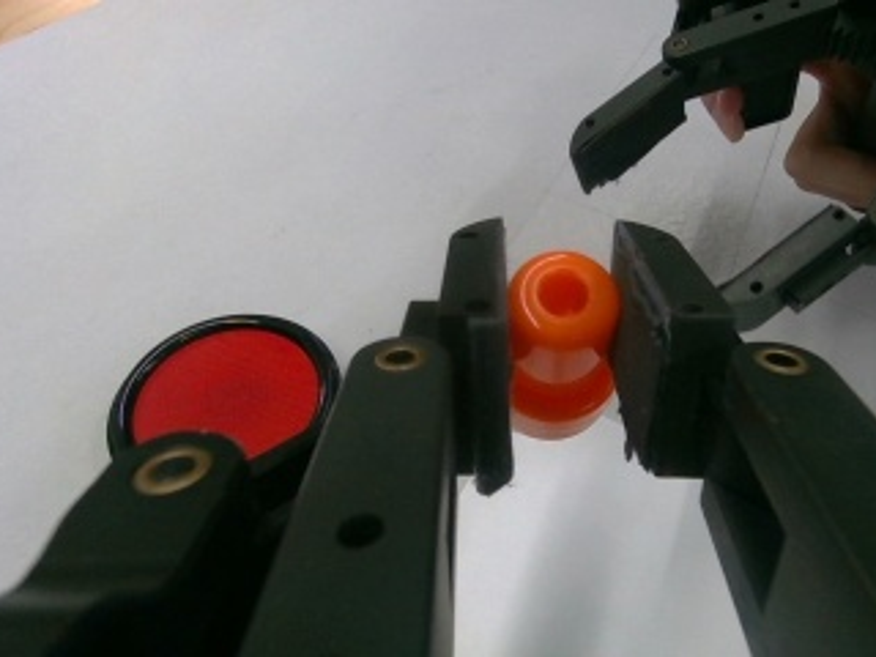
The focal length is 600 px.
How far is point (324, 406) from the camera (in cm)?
18.6
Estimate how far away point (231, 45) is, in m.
0.332
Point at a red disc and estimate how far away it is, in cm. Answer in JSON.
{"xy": [234, 387], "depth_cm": 18.9}
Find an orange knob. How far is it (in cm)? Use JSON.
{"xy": [562, 291], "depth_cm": 10.8}
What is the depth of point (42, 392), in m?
0.193
